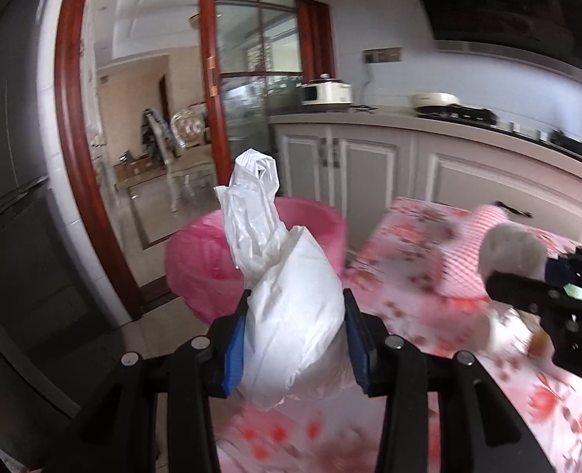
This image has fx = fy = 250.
3D dist the spot at pixel (256, 79) to the spot at pixel (329, 131)	2.1 ft.
estimated 3D distance, the spot at pixel (150, 195) to the spot at pixel (244, 166)	11.7 ft.
the spot at pixel (244, 166) distance from lens	0.5 ft.
the spot at pixel (206, 142) / the spot at pixel (350, 154) distance	9.5 ft.
farther one between the spot at pixel (332, 60) and the spot at pixel (350, 154)	The spot at pixel (332, 60).
